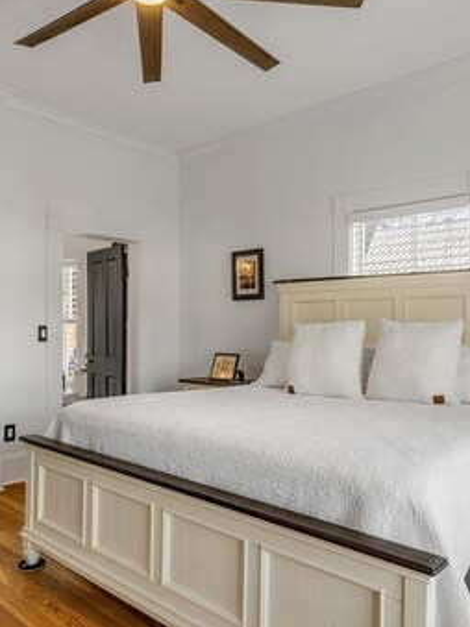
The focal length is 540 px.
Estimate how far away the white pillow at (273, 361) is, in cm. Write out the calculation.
Endpoints: (275, 340), (270, 388)
True size ~ 33.8 cm
Size in pixels = sqrt((275 - 270)**2 + (388 - 340)**2) = 48 px
Distance = focal length * true size / size in pixels = 540 * 33.8 / 48 = 380.2 cm
